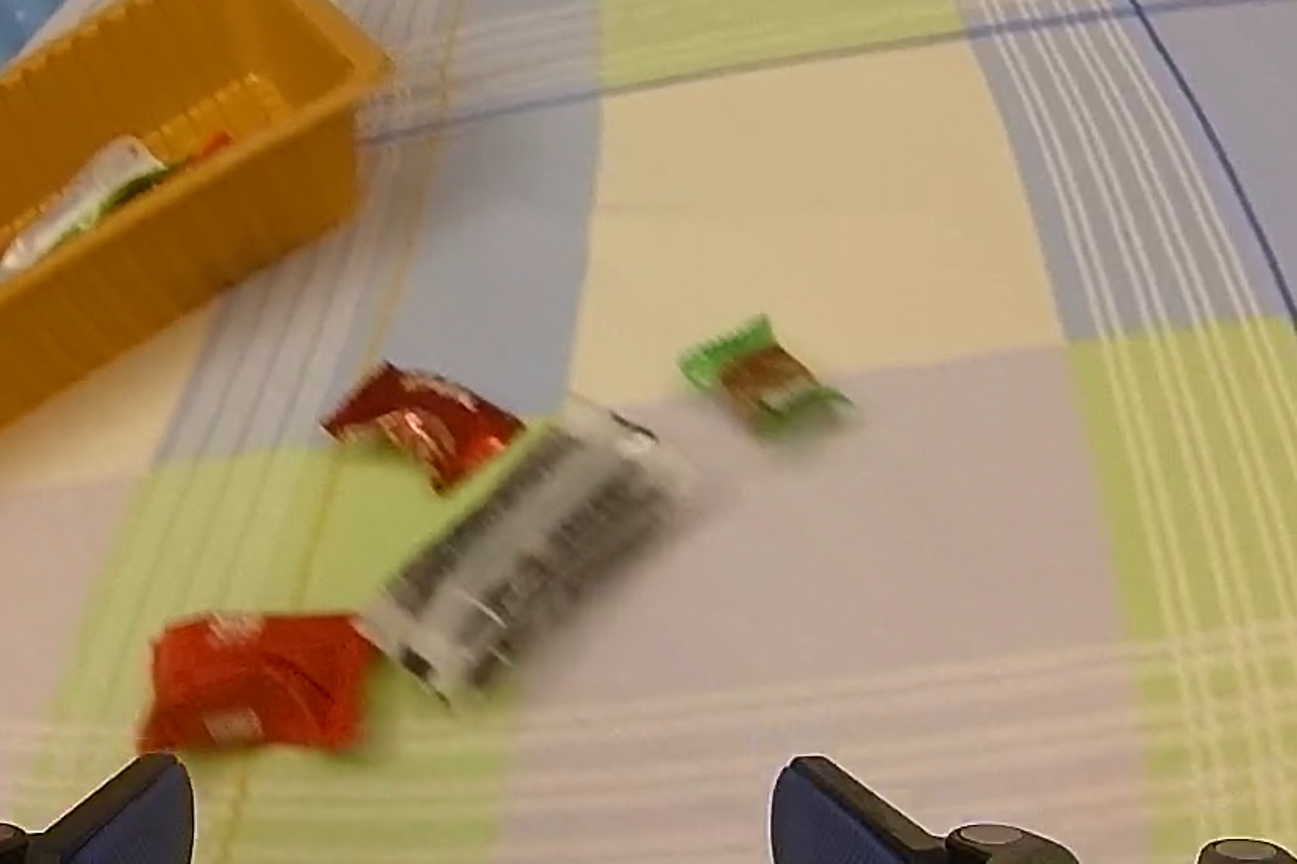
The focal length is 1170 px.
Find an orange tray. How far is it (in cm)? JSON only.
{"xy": [238, 244], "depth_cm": 42.8}
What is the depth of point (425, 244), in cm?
42.0
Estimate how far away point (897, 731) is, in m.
0.24
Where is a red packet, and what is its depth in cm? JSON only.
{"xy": [261, 685], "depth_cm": 28.8}
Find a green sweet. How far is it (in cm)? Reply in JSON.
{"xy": [761, 380], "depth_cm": 30.7}
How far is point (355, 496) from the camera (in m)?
0.35
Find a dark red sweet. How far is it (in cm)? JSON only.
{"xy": [425, 424], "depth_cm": 33.8}
